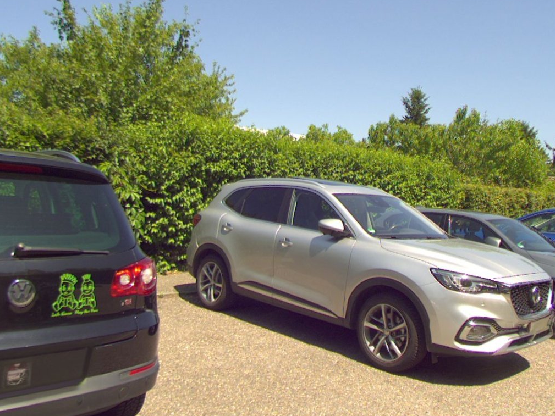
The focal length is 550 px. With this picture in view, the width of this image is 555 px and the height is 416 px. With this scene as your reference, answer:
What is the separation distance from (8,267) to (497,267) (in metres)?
3.73

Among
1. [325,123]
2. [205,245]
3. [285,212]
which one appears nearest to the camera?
[285,212]

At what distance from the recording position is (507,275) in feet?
14.7

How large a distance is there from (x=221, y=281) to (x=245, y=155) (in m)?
3.47

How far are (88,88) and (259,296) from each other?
605 centimetres

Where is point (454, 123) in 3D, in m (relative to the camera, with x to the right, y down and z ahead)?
(6.15, -2.82, 18.99)

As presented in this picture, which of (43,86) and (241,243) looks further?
(43,86)

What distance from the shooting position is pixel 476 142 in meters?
18.0

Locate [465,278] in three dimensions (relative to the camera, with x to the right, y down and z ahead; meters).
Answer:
(1.58, 0.57, 4.57)

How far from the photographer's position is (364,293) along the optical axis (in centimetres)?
524

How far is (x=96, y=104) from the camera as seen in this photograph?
943cm

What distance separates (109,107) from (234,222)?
183 inches

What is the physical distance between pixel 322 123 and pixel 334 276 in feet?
136

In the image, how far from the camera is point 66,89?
9938 millimetres

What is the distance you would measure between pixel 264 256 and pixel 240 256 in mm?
459

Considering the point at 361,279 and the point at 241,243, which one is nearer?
the point at 361,279

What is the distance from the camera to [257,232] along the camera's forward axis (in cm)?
622

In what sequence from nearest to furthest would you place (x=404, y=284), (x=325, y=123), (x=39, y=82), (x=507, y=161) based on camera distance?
(x=404, y=284)
(x=39, y=82)
(x=507, y=161)
(x=325, y=123)

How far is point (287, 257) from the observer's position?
19.2 ft

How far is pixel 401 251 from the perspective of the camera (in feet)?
15.9

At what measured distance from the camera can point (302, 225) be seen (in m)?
6.44

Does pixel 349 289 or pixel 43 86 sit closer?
pixel 349 289

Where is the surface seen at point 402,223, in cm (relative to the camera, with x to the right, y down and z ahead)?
(143, 17, 622)
